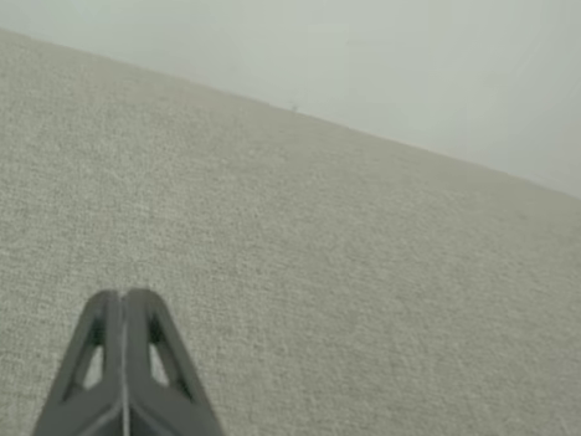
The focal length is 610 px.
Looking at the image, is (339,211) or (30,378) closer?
(30,378)

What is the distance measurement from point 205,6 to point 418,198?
12.99 inches

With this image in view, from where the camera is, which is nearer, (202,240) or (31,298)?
(31,298)

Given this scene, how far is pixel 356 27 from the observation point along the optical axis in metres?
0.638

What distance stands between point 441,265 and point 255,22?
384mm

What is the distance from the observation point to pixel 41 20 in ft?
1.752

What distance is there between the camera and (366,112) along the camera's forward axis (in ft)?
2.311

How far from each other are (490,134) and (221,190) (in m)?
0.567

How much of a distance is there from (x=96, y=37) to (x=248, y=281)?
42.9 centimetres

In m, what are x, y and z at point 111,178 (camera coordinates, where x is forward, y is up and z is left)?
(0.232, 0.016, 0.069)

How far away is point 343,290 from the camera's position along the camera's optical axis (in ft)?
0.799

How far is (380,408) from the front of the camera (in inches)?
8.18

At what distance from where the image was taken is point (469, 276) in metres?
0.300

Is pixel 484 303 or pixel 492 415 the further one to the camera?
pixel 484 303

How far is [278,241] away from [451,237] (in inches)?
4.28

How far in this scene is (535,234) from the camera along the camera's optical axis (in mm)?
385

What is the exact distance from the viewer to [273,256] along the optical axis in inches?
9.38

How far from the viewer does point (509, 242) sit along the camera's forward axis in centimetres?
35.3

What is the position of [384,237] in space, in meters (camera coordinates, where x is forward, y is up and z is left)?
(0.290, -0.009, -0.039)

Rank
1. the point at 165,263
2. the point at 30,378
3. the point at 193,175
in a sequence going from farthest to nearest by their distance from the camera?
the point at 193,175
the point at 165,263
the point at 30,378

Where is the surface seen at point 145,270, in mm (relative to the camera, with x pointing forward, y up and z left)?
(202, -18, 48)

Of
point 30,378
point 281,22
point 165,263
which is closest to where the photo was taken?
point 30,378

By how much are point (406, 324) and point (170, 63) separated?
43.5 cm
